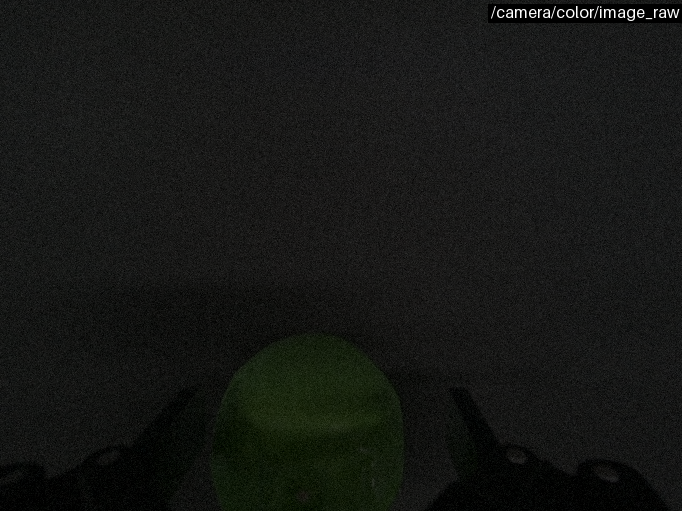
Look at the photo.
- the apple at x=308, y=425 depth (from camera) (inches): 5
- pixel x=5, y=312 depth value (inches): 7
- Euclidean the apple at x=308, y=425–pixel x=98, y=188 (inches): 6
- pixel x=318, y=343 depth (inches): 6
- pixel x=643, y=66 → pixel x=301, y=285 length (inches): 7
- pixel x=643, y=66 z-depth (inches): 7
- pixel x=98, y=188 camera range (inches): 7
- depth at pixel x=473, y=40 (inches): 7
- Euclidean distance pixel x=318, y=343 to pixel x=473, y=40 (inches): 6
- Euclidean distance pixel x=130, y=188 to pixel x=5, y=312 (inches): 3
